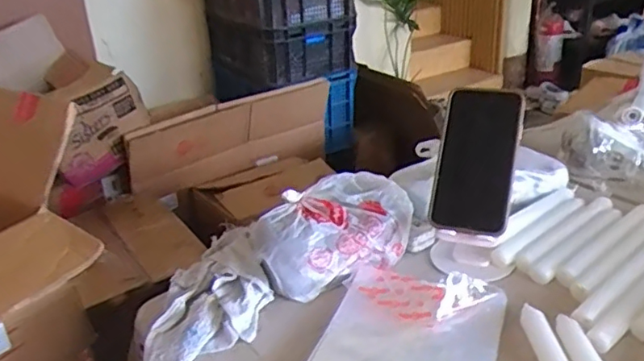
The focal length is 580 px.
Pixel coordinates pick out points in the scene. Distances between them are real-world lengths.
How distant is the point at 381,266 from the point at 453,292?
104mm

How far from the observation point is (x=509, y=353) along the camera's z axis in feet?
1.71

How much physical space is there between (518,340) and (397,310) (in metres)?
0.12

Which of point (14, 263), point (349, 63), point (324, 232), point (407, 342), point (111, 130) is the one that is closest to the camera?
point (407, 342)

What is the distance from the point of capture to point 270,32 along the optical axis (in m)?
2.14

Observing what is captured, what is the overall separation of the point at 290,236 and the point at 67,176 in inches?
44.89

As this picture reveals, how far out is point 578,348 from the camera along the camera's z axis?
1.646 ft

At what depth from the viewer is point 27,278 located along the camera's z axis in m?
0.62

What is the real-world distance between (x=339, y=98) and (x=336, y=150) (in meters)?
0.22

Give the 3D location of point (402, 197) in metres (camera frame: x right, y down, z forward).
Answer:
(0.093, 0.019, 0.669)

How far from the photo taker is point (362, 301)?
0.58m

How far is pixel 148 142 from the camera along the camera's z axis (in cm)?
172.5

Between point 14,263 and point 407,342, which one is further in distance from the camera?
point 14,263

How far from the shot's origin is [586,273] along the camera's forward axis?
0.60 m

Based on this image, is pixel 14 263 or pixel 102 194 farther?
pixel 102 194

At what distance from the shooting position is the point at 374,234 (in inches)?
25.05

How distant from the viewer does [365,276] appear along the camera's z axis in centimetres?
63.7

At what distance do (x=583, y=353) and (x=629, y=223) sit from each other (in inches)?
10.47

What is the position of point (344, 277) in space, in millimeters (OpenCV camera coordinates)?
(24, 107, 631)

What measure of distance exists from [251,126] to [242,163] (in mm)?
133

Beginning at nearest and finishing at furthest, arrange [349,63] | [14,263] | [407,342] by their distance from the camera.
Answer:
1. [407,342]
2. [14,263]
3. [349,63]

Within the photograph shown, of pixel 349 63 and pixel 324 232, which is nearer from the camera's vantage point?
pixel 324 232

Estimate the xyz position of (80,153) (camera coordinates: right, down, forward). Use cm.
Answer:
(-68.6, -7.7, 163.3)
